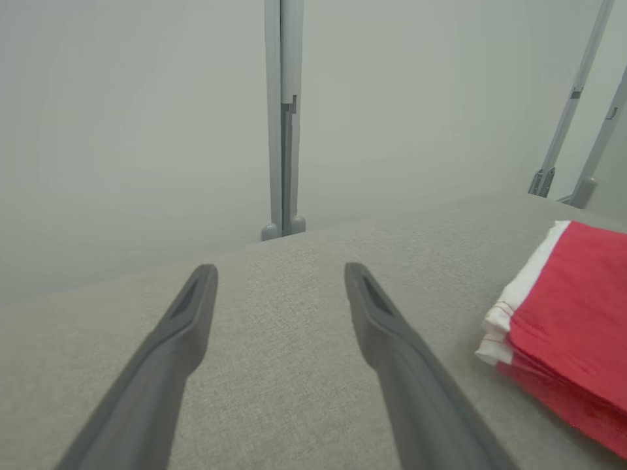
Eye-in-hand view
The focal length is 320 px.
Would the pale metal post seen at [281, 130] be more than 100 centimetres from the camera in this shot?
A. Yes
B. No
B

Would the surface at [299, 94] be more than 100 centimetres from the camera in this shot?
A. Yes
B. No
B

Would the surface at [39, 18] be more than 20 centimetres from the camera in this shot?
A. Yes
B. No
A

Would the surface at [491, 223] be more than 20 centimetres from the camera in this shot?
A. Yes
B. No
A

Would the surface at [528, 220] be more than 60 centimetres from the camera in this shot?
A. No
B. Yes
A

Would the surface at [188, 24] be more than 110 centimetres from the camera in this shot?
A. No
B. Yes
A

